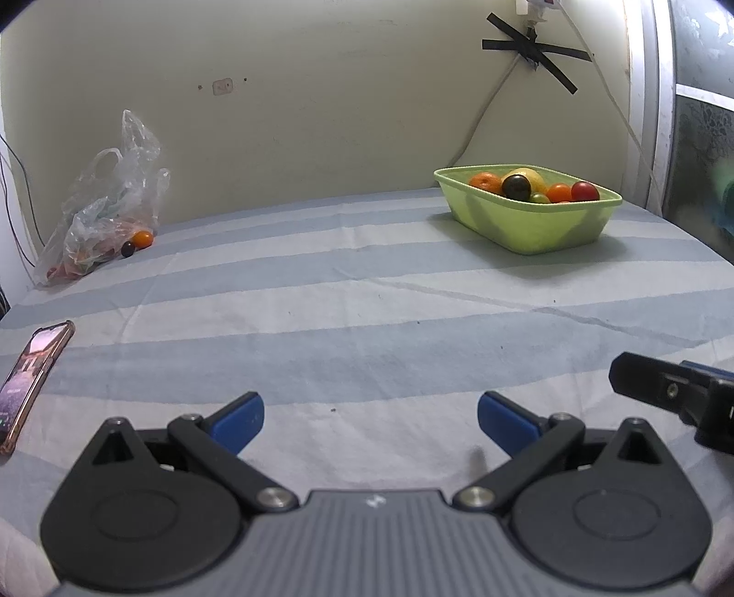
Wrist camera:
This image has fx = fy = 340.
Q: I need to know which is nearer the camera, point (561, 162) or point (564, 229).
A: point (564, 229)
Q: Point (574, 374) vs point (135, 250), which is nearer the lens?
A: point (574, 374)
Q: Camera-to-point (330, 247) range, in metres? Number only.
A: 0.327
